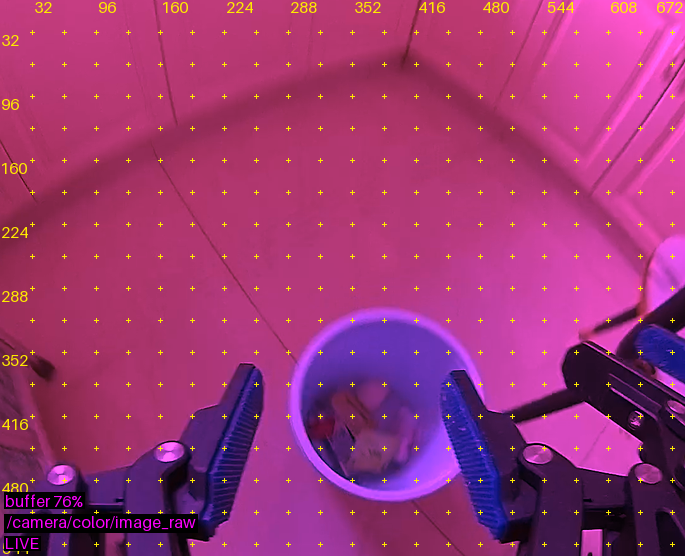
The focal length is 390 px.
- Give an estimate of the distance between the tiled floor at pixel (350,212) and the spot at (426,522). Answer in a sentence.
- The tiled floor at pixel (350,212) and the spot at (426,522) are 0.708 meters apart.
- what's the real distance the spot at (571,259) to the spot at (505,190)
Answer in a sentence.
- The estimated distance from the spot at (505,190) to the spot at (571,259) is 0.275 meters.
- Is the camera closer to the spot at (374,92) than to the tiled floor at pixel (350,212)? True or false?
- False.
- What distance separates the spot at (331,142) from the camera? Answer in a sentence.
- The distance from the camera to the spot at (331,142) is 1.112 meters.
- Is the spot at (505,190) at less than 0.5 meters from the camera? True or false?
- False.
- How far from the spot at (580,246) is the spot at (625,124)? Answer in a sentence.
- As the crow flies, the spot at (625,124) to the spot at (580,246) is 0.383 meters.
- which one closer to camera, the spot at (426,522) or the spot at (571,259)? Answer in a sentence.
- Comparing how far the spot at (426,522) and the spot at (571,259) are from the camera, the nearer is the spot at (426,522).
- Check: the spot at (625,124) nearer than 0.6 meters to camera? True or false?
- False.
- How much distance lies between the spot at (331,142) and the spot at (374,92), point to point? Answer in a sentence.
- In the real scene, the spot at (331,142) and the spot at (374,92) are separated by 0.309 meters, point to point.
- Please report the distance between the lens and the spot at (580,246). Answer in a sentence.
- The depth of the spot at (580,246) is 1.049 meters.
